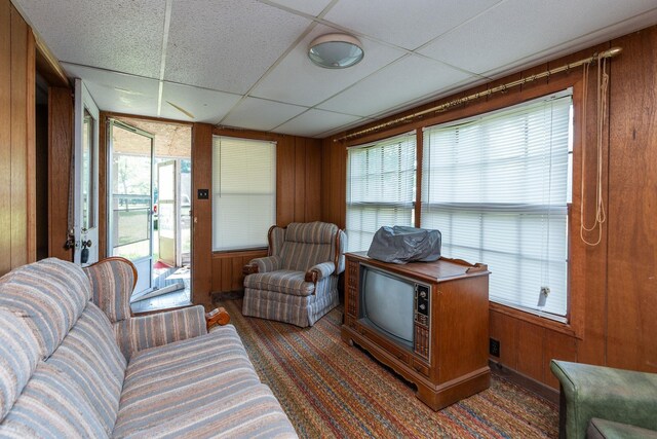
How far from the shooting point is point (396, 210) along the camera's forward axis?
3.36 m

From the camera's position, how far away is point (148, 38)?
182cm

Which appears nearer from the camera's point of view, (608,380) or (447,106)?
(608,380)

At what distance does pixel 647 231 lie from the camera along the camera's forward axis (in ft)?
5.51

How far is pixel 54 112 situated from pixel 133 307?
2.37 meters

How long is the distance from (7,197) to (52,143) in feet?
3.85

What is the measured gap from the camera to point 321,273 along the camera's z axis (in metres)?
3.26

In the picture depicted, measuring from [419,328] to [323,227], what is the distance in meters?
2.04

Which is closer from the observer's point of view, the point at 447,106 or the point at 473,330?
the point at 473,330

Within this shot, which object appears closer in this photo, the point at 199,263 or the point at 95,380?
the point at 95,380

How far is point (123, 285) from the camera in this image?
70.9 inches

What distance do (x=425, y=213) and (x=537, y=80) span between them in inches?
52.8

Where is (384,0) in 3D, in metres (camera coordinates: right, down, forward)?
(0.27, -1.04, 1.47)

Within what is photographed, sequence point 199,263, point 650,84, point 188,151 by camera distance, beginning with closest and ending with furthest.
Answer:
1. point 650,84
2. point 199,263
3. point 188,151

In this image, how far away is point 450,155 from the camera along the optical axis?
276 centimetres

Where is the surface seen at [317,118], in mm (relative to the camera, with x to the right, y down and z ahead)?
(-124, -1156, 3547)

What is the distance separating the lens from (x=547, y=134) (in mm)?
2088

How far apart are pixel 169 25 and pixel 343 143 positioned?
2.73 metres

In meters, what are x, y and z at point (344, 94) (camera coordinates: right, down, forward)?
(0.14, -1.11, 2.73)

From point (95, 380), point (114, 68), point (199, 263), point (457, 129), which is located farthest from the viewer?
point (199, 263)

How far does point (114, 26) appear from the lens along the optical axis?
170 cm

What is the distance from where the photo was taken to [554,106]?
2.04m

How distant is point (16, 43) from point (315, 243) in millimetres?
2988
